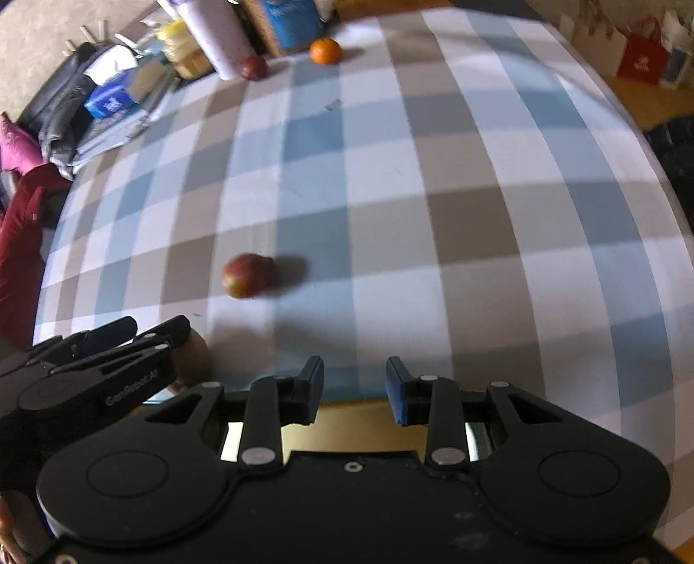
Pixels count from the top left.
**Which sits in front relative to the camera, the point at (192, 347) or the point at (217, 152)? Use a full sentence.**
Between the point at (192, 347) and the point at (217, 152), the lens is nearest to the point at (192, 347).

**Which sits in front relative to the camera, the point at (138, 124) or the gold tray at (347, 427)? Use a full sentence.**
Between the point at (138, 124) and the gold tray at (347, 427), the lens is nearest to the gold tray at (347, 427).

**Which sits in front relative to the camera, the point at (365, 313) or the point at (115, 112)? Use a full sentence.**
Between the point at (365, 313) and the point at (115, 112), the lens is nearest to the point at (365, 313).

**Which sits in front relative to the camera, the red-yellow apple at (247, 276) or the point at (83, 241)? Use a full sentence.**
Between the red-yellow apple at (247, 276) and the point at (83, 241), the lens is nearest to the red-yellow apple at (247, 276).

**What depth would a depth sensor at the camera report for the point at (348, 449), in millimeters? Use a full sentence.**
The distance from the camera to the point at (348, 449) comes out to 203 millimetres.

